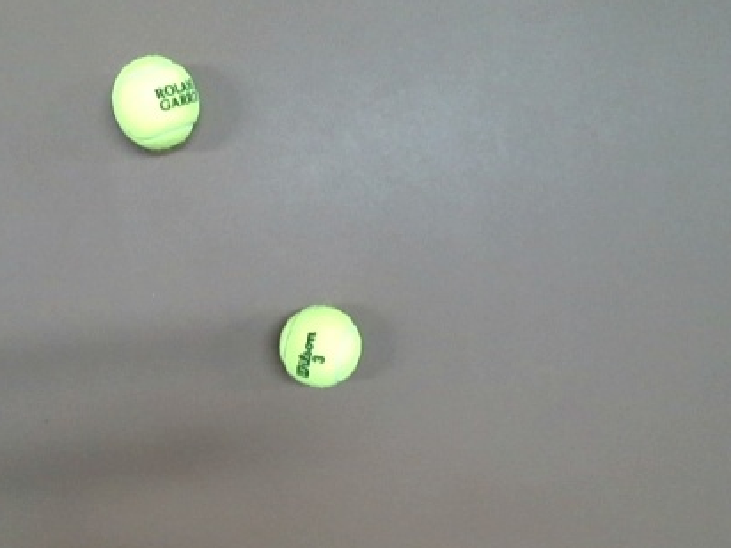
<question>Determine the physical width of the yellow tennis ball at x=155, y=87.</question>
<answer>6 centimetres</answer>
